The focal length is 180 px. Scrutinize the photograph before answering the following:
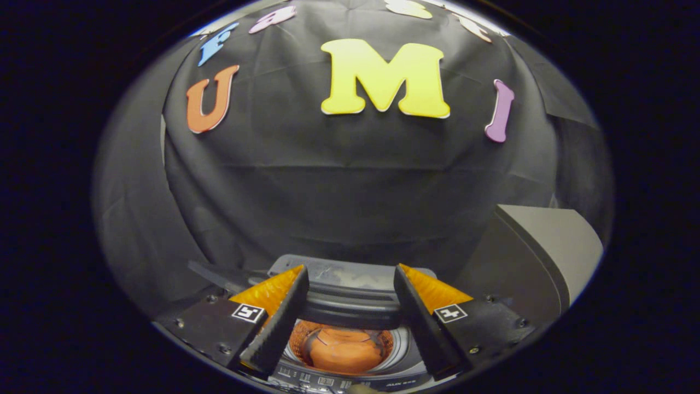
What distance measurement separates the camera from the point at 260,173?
529 mm

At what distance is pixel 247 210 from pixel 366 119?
574 millimetres

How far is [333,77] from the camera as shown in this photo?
0.38 m

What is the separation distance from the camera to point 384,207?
570 mm

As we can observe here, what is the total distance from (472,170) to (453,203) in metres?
0.15

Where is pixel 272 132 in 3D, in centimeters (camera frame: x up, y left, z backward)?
(23.7, 25.6, -46.4)

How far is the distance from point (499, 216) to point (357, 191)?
407mm

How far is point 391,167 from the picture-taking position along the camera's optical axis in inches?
19.92

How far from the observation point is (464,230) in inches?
23.95

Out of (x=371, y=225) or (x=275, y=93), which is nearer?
(x=275, y=93)

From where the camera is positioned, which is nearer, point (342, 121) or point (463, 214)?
point (342, 121)

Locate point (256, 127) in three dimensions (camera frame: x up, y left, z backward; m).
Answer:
(0.264, 0.317, -0.454)

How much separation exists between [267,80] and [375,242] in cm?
76.4

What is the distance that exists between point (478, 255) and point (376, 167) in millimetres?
382

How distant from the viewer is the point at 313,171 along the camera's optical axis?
0.52 meters

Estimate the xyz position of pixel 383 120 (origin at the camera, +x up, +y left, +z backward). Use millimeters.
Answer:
(252, -80, -441)

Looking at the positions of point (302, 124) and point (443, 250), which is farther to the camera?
point (443, 250)

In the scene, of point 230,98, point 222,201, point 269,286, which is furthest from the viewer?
point 222,201

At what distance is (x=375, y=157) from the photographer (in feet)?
1.63

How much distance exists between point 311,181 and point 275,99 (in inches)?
13.09

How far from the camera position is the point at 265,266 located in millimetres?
756

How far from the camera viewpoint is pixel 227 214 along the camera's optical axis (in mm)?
616

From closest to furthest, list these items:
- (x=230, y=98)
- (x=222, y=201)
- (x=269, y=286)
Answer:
(x=269, y=286), (x=230, y=98), (x=222, y=201)
